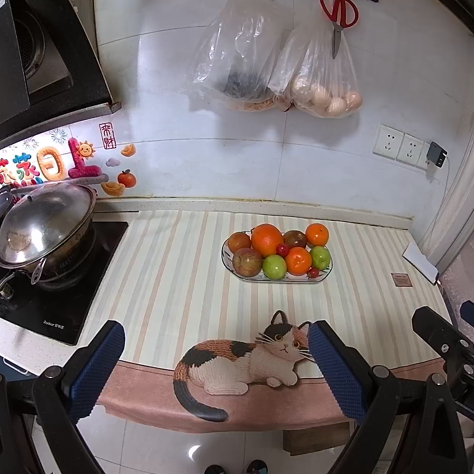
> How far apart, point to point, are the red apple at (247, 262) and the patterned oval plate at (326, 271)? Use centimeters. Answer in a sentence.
The distance separating the red apple at (247, 262) and the patterned oval plate at (326, 271) is roughly 20.2cm.
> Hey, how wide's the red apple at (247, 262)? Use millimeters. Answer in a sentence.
The width across the red apple at (247, 262) works out to 65mm.
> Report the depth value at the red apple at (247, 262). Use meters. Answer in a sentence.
The range from the camera to the red apple at (247, 262) is 0.491m.
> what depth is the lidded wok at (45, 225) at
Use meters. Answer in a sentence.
Along the camera's viewing axis, the lidded wok at (45, 225) is 0.414m out.
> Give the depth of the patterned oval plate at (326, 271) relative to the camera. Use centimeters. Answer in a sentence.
The patterned oval plate at (326, 271) appears at a camera distance of 51.5cm.
